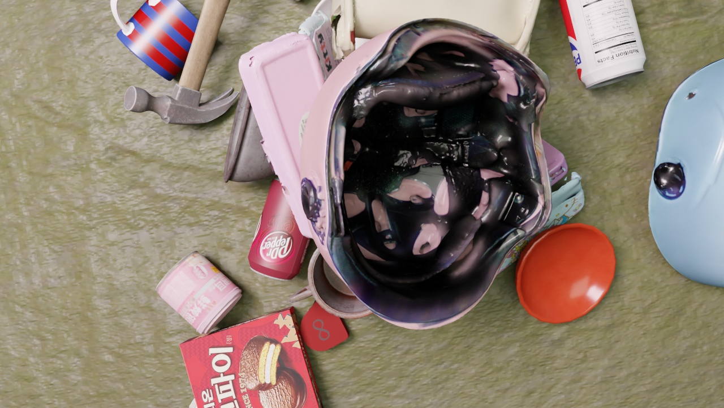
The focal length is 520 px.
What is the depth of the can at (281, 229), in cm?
60.6
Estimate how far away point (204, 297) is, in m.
0.576
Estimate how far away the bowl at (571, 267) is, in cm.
59.8
